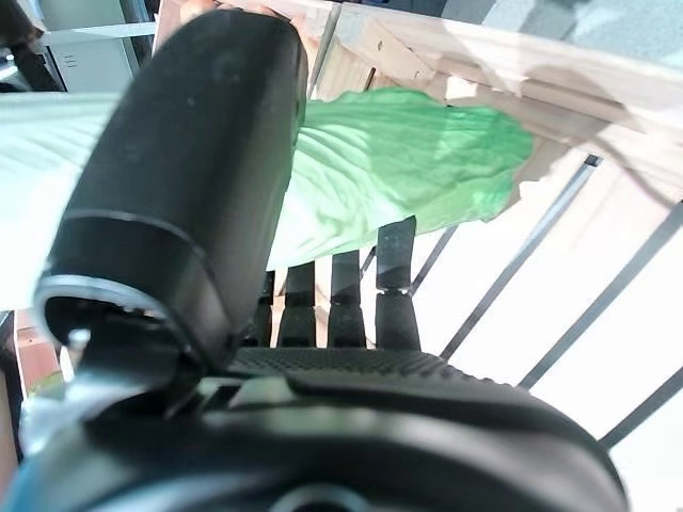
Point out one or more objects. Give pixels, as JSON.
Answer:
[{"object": "cabbage", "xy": [407, 171]}]

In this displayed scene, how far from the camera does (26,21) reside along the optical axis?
0.407 feet
